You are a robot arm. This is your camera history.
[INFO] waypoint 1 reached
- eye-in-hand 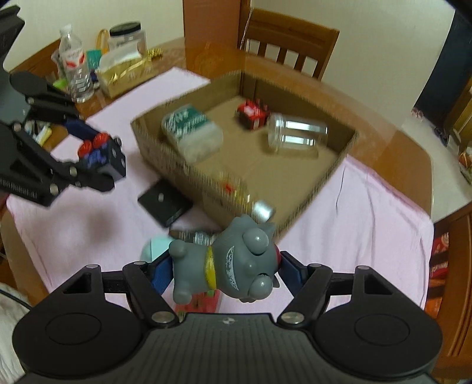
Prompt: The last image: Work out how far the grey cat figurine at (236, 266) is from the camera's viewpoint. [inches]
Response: 4.2 inches

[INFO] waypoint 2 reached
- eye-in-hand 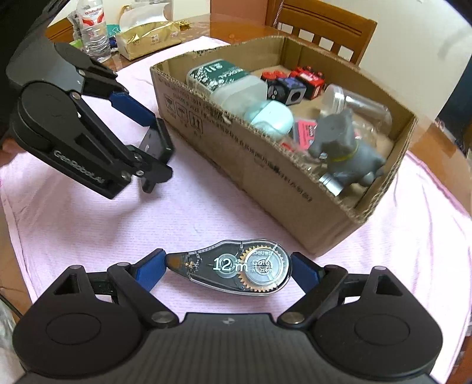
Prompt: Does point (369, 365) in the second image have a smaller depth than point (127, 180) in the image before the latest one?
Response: yes

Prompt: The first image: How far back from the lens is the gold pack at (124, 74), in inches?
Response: 16.2 inches

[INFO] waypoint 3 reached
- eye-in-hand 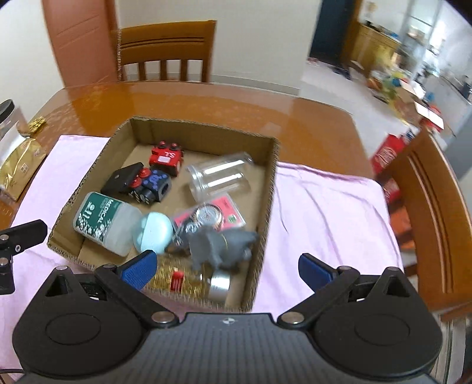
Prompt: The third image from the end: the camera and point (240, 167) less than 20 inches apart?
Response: yes

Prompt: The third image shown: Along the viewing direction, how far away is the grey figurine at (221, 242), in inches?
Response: 8.3 inches

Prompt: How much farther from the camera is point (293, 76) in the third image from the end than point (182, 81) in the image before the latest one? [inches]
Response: 10.8 inches

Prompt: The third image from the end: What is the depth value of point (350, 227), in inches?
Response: 11.3 inches

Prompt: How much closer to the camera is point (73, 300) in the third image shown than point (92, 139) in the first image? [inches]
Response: 5.1 inches

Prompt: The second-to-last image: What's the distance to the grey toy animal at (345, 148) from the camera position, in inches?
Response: 5.4 inches

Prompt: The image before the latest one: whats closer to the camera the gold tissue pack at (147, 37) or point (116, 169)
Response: point (116, 169)

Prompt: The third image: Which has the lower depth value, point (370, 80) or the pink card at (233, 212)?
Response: the pink card at (233, 212)

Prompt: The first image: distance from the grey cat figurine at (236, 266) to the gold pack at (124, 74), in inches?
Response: 20.3 inches

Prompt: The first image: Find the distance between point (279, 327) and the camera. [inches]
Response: 2.1 inches

